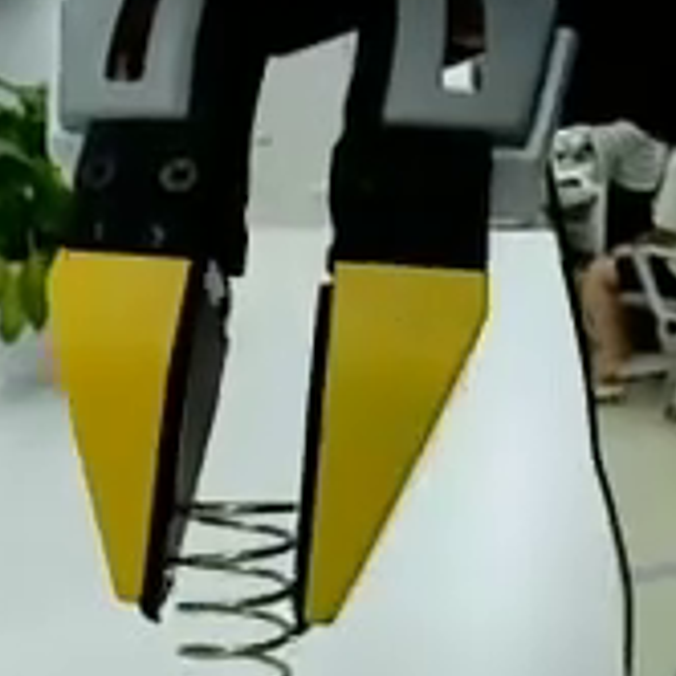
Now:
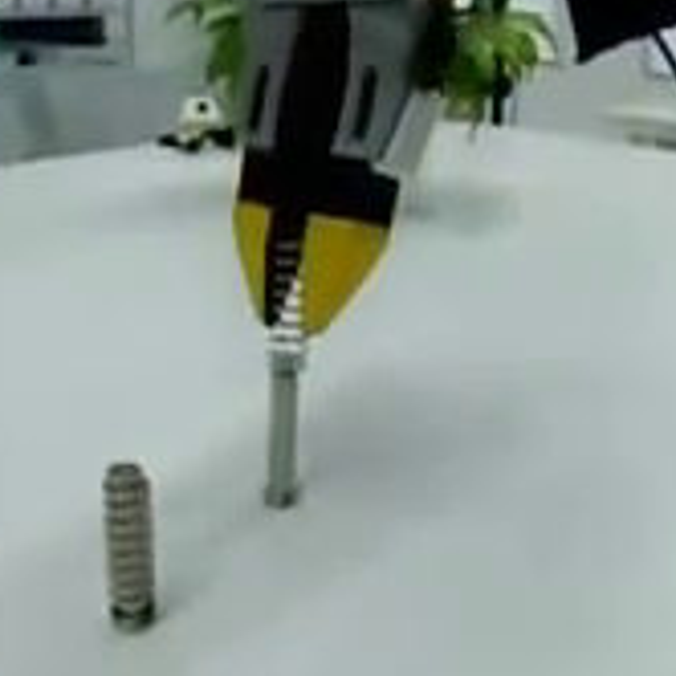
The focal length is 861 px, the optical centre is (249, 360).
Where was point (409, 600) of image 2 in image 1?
out of view
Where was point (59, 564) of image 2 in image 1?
out of view
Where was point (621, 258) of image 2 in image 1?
hidden
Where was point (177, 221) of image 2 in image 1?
out of view
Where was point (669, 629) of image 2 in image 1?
out of view
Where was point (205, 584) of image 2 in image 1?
out of view
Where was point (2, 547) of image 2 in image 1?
out of view
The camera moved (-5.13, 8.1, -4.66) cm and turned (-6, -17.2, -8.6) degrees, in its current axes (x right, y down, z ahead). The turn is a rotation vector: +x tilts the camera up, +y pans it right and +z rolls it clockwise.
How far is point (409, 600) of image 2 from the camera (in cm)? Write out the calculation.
In image 1: out of view, so can't triangulate
Estimated depth ≈ 29.4 cm
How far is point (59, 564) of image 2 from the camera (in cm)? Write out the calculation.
In image 1: out of view, so can't triangulate
Estimated depth ≈ 31.6 cm
